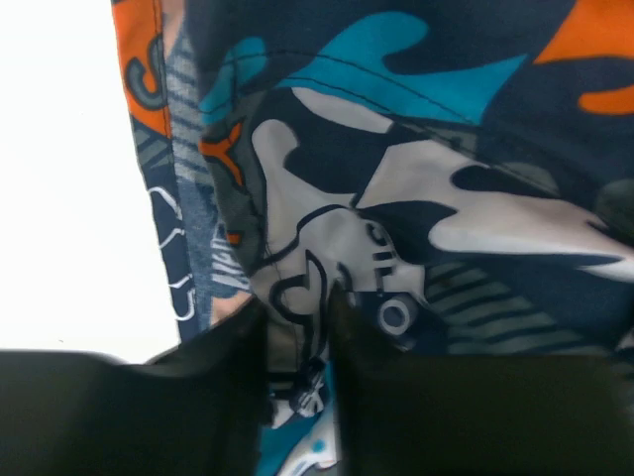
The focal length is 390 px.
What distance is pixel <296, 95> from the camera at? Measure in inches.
4.1
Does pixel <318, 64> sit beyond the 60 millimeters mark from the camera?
Yes
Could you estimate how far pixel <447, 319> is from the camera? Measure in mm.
125
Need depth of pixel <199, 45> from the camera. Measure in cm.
9.8
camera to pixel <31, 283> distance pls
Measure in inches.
6.0
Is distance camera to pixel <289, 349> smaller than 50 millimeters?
No
